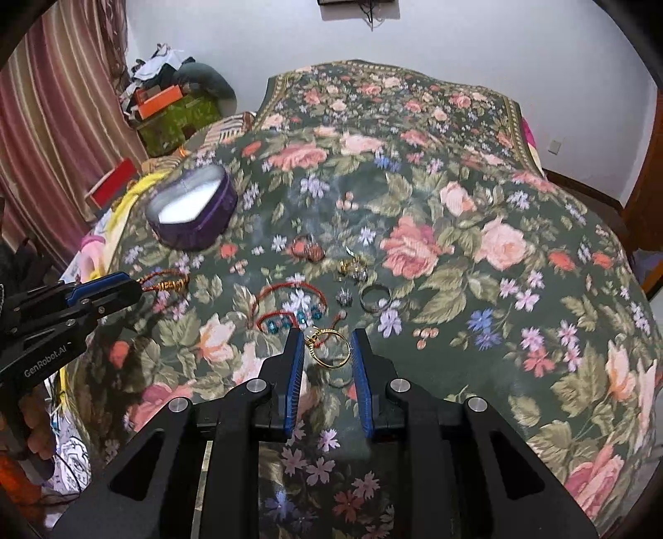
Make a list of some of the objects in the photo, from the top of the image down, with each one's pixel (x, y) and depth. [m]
orange box: [152, 105], 0.983 m
green box: [163, 132], 1.184 m
purple heart-shaped box: [206, 197], 0.225 m
yellow cloth: [113, 220], 0.408 m
dark metal ring: [374, 308], 0.164 m

